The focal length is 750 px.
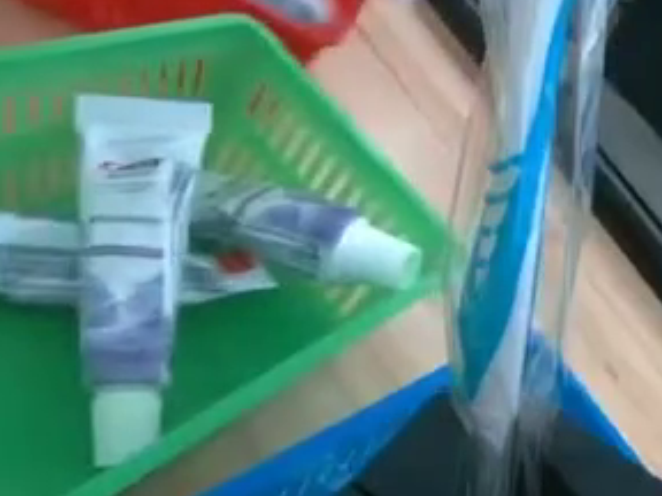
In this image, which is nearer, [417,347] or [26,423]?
[26,423]

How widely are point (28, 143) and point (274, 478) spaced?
126mm

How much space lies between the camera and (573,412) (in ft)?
0.673

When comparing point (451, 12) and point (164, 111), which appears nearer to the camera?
point (164, 111)

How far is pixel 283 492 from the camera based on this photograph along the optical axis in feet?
0.534

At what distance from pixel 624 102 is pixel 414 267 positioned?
2324 mm

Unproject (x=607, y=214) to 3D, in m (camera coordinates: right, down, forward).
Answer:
(0.140, -0.017, 0.363)

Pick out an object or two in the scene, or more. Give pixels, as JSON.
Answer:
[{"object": "clear wrapper", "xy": [509, 198]}]

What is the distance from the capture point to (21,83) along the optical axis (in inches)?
8.28

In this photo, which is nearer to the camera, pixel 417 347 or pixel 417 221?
pixel 417 221

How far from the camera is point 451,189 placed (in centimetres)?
33.6

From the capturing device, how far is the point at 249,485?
0.507 feet

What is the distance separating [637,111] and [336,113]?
2.298 metres

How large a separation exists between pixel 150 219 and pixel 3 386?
0.058m

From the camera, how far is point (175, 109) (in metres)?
0.219

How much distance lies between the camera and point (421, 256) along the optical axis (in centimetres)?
22.7

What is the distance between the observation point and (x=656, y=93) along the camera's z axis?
2.229 meters

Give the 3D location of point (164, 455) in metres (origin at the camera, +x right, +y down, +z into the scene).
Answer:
(-0.033, 0.042, 0.153)
